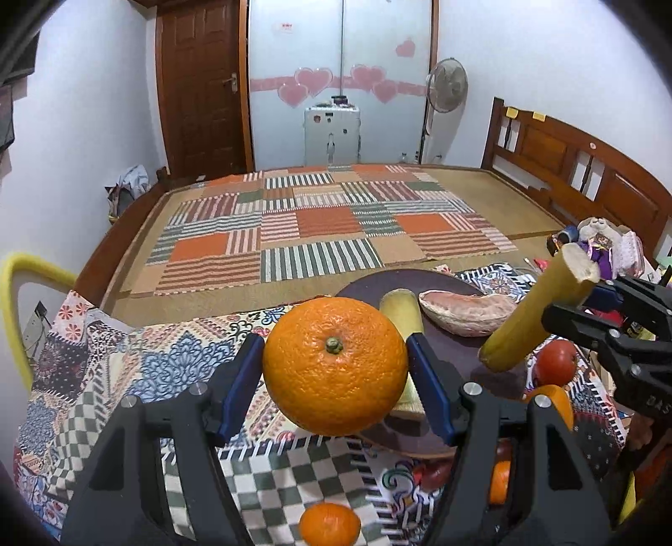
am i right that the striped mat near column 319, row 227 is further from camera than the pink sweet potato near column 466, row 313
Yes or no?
yes

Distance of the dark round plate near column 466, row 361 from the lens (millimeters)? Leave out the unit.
200

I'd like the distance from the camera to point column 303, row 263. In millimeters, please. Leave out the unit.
613

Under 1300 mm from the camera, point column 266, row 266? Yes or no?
yes

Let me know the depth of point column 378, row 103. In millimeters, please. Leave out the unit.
1722

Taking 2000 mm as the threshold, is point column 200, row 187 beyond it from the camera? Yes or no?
no

